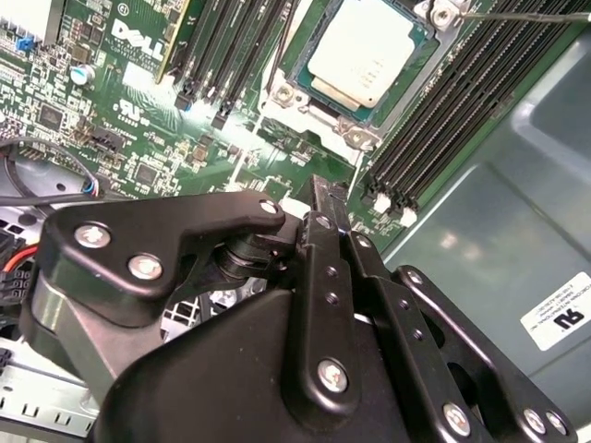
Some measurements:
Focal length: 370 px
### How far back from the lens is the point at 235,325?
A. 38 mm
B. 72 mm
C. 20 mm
B. 72 mm

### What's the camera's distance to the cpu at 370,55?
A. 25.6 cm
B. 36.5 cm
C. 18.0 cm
C. 18.0 cm

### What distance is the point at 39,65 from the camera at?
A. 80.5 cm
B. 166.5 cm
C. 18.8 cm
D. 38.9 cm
C. 18.8 cm

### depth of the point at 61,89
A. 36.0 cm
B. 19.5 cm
B. 19.5 cm

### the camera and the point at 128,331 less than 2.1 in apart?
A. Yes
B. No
B. No

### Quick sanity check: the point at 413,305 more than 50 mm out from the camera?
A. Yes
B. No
A. Yes

